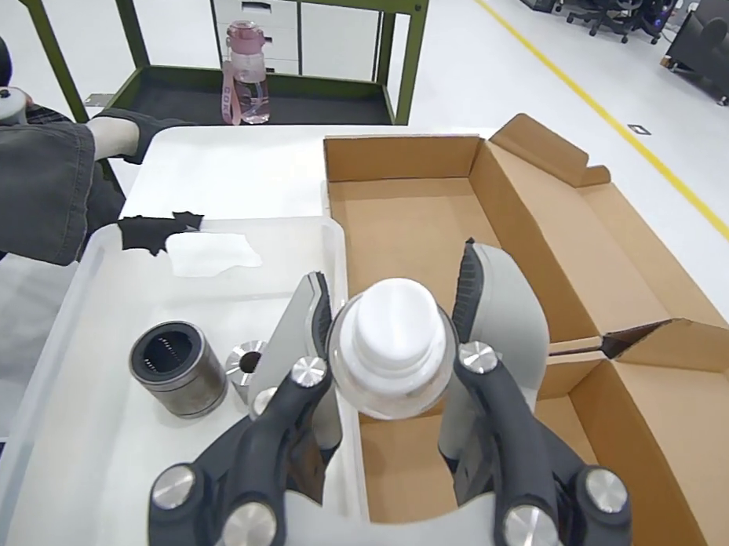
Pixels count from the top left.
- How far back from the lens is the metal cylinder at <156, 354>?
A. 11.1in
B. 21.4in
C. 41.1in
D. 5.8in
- A. 11.1in
